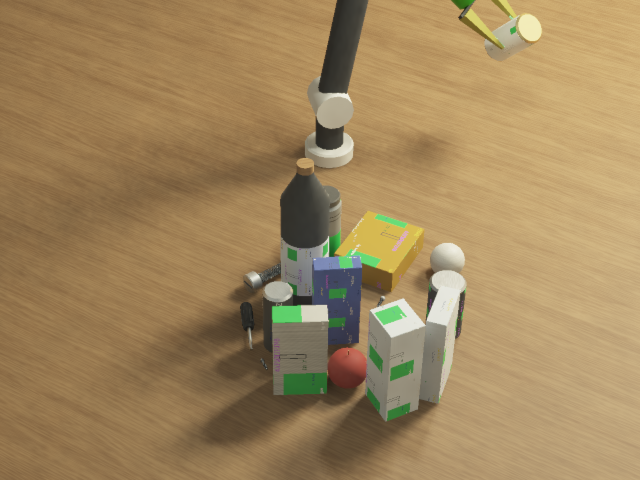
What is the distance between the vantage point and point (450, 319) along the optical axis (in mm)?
2019

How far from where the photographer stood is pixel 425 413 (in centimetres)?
209.6

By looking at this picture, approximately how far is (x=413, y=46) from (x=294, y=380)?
3.922 feet

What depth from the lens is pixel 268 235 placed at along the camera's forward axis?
2.455m

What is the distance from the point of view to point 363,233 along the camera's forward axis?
2.387m

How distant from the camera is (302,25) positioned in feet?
10.140

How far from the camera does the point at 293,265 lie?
221.8cm

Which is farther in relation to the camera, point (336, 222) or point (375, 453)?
point (336, 222)

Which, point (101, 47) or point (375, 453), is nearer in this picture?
point (375, 453)

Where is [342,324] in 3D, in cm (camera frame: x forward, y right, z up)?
(219.0, 4.0, -15.1)

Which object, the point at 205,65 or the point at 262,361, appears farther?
the point at 205,65

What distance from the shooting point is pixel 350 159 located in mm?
2645

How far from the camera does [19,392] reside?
2121 millimetres

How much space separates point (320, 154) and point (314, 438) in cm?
76.0

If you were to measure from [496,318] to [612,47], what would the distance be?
3.442 ft

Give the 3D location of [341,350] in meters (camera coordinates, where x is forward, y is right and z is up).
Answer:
(2.122, 0.037, -0.191)

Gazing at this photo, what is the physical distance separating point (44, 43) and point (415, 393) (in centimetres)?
145.7
